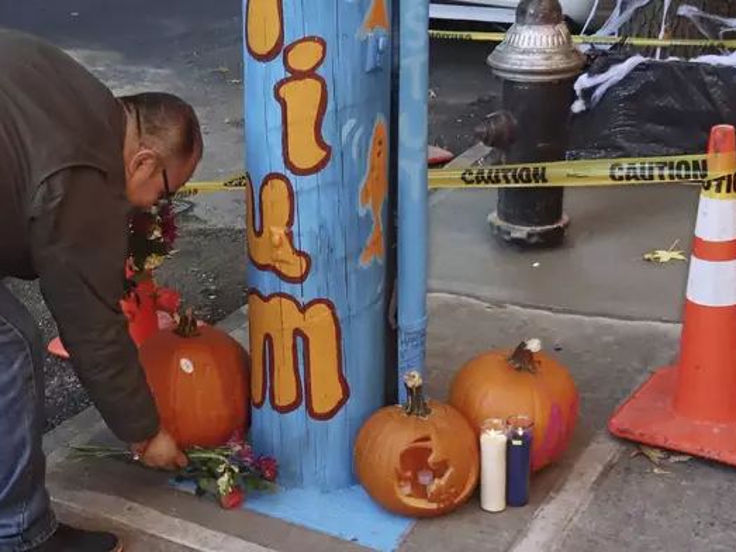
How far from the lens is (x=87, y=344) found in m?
2.62

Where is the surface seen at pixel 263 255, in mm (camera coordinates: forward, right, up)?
(3005, -288, 57)

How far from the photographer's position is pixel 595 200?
19.0ft

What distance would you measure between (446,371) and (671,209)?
7.39 ft

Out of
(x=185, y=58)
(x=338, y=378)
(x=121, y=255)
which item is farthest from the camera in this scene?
(x=185, y=58)

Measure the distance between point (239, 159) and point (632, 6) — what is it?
2678 millimetres

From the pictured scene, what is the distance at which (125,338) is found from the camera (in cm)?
271

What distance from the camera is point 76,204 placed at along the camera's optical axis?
8.07 ft

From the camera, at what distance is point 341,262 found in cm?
298

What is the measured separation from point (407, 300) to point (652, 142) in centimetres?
352

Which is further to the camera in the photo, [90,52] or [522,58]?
[90,52]

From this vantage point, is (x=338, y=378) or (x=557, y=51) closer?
(x=338, y=378)

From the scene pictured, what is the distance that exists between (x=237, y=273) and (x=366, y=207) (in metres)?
2.21

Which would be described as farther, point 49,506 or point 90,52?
point 90,52

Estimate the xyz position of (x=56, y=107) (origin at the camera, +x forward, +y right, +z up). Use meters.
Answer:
(2.49, -0.71, 0.38)

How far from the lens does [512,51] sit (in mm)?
4813

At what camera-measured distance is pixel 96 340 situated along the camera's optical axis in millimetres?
2624

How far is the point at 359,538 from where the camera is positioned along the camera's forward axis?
300cm

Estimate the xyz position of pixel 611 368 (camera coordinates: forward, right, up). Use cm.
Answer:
(396, 90, -34)

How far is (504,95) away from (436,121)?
2.76 metres

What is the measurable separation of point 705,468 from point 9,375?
205 cm

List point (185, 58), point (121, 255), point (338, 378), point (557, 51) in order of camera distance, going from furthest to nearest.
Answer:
point (185, 58) → point (557, 51) → point (338, 378) → point (121, 255)

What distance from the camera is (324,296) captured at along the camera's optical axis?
3.00 metres
